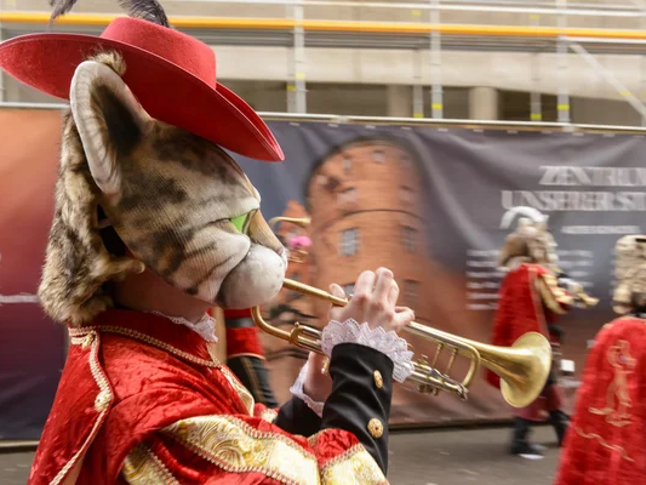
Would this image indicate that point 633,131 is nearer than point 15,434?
No

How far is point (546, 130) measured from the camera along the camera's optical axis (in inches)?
256

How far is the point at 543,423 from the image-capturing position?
258 inches

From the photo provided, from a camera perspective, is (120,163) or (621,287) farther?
(621,287)

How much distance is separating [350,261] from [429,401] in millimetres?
1339

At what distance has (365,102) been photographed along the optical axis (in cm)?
632

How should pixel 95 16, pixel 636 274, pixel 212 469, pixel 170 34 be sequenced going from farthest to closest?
pixel 95 16 → pixel 636 274 → pixel 170 34 → pixel 212 469

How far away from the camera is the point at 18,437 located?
5419 mm

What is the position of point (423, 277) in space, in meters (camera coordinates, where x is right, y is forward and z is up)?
(0.76, 6.12, -0.26)

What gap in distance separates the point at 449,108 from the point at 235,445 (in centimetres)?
550

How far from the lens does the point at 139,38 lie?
1518 mm

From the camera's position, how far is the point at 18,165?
5396 millimetres

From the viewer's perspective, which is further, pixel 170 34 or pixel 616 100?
pixel 616 100

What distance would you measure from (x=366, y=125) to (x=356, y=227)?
77cm

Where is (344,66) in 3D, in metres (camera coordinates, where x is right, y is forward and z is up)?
(0.17, 6.32, 1.38)

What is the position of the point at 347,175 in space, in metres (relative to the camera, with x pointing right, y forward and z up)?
(0.18, 5.93, 0.49)

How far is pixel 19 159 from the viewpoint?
213 inches

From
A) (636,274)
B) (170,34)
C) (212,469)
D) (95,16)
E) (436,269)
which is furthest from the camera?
(436,269)

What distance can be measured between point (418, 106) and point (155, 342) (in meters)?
5.27

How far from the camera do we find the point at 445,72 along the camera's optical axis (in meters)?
6.59

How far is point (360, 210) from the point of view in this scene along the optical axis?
5.96 meters

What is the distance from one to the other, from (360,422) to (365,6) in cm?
548

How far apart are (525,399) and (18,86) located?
4280mm
